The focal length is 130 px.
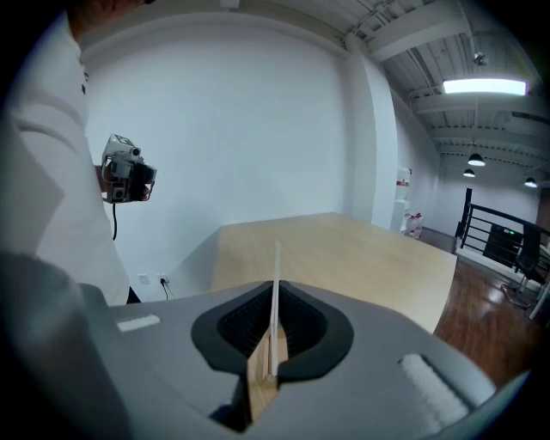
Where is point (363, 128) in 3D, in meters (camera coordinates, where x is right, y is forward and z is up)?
(0.832, 0.945, 0.853)

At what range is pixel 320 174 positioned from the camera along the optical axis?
3.409 feet

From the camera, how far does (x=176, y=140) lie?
65.0 cm

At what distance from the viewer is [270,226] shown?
0.875 meters

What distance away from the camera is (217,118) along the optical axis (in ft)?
2.282

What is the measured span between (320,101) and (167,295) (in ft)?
7.142

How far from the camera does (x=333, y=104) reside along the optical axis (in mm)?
907

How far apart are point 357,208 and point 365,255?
88.3 centimetres

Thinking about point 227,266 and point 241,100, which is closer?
point 227,266

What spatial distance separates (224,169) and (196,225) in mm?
436

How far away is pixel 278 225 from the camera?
0.892m

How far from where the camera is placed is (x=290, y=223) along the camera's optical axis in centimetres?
91.8

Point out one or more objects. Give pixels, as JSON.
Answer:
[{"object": "card", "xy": [276, 276]}, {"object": "holder", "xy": [261, 382]}]

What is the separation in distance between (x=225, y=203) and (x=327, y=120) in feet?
3.612

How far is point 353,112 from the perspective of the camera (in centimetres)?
97.3

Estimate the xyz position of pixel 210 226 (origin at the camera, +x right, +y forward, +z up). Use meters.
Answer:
(-0.468, 0.864, -0.057)

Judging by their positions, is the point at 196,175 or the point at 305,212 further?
the point at 305,212

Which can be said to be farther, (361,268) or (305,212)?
(305,212)
